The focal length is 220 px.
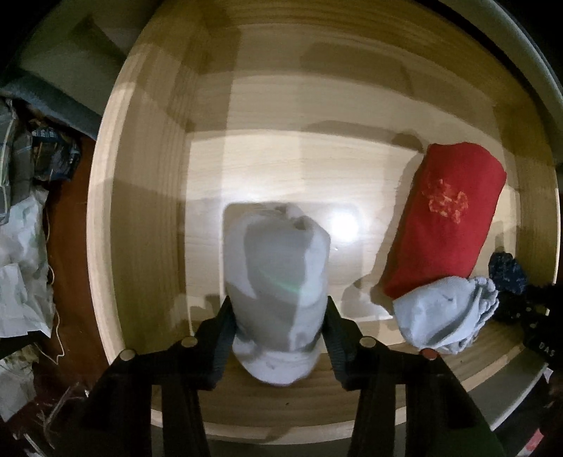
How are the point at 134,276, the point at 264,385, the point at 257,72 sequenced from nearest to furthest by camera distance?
the point at 134,276 < the point at 264,385 < the point at 257,72

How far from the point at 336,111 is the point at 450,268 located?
0.429ft

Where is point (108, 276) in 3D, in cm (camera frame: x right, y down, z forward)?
(-6.8, 1.4, 6.6)

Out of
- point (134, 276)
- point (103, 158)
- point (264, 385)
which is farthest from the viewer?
point (264, 385)

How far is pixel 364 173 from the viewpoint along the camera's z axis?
0.137 meters

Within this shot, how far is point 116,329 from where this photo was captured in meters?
0.068

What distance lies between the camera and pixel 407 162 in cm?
13.7

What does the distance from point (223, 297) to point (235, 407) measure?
73 millimetres

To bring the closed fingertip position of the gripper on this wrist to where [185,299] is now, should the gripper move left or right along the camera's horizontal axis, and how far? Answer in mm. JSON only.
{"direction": "left", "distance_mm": 64}

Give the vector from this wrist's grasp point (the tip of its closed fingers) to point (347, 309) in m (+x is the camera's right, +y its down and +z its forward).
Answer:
(0.049, 0.013, 0.013)

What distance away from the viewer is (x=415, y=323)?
0.297 feet

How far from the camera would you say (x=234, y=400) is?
91mm

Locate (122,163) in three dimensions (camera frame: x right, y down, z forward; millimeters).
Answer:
(-64, -33, 68)

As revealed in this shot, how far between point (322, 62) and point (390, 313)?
0.686ft

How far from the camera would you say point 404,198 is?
139 millimetres

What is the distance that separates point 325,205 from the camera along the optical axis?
138 millimetres

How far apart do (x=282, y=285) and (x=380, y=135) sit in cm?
13.3

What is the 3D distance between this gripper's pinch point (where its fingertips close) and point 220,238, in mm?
53

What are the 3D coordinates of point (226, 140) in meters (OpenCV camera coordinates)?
(-0.035, -0.068, 0.132)

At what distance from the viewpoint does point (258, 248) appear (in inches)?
3.45

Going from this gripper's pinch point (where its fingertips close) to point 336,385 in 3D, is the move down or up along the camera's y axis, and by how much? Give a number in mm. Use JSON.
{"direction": "down", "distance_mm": 54}

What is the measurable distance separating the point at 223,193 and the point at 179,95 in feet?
0.242

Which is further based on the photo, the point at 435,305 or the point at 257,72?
the point at 257,72

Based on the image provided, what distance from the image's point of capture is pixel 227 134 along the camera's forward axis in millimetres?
131

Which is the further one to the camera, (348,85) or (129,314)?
(348,85)

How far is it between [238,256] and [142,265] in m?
0.048

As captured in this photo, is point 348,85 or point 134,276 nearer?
point 134,276
